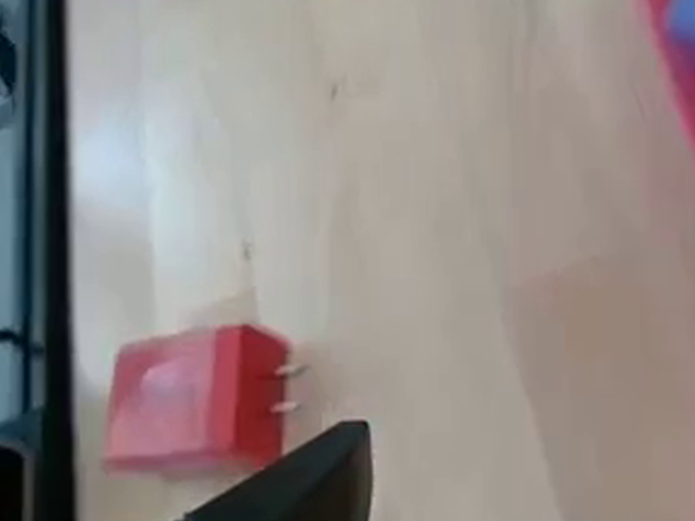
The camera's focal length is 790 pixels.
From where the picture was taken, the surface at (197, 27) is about 39.8 cm away.
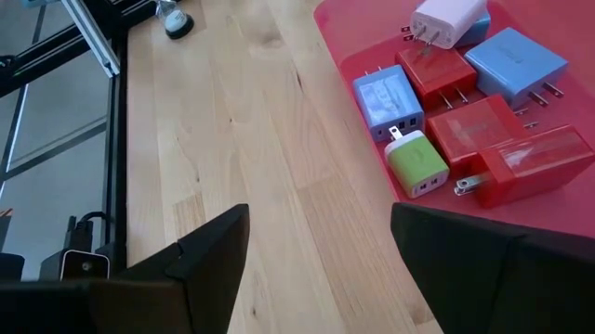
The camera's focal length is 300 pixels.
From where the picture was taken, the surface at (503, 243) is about 6.3 cm away.
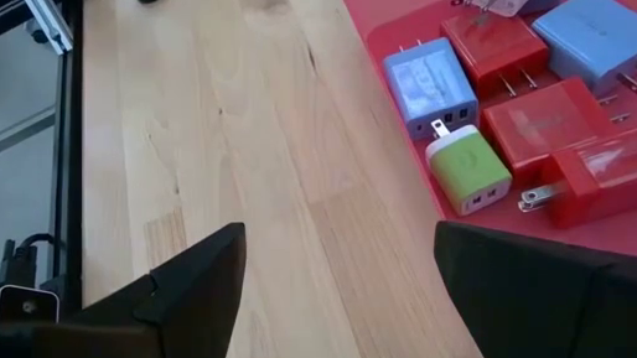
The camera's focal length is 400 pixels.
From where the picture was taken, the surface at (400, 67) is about 26.9 cm away.
